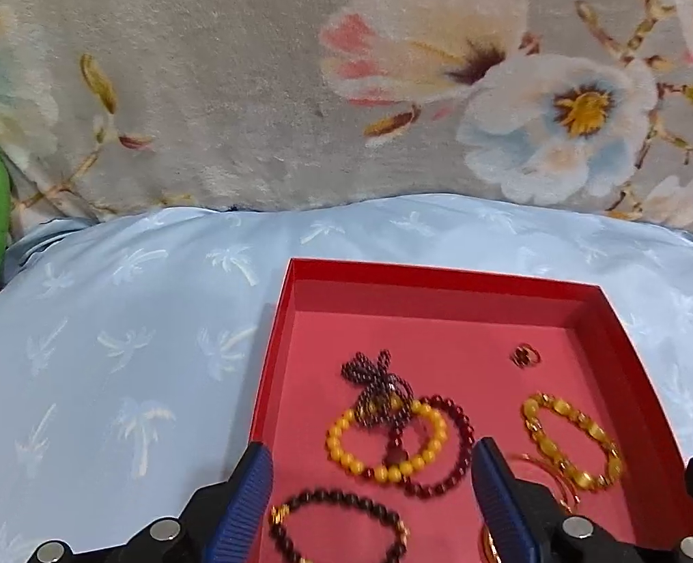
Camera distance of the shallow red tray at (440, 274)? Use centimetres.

29.0 centimetres

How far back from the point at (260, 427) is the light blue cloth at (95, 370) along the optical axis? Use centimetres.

5.8 centimetres

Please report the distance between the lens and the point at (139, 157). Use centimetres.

39.0 centimetres

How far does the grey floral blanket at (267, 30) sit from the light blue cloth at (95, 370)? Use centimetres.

29.9 centimetres

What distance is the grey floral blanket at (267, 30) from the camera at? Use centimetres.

30.8 centimetres

